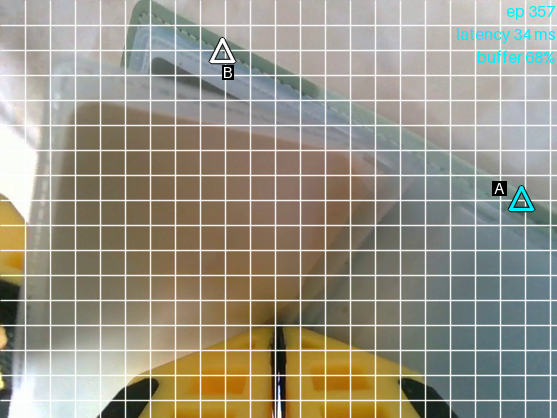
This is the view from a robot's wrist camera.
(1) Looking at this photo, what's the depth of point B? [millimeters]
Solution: 87 millimeters
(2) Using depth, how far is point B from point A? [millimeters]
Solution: 74 millimeters
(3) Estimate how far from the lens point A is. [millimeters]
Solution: 61 millimeters
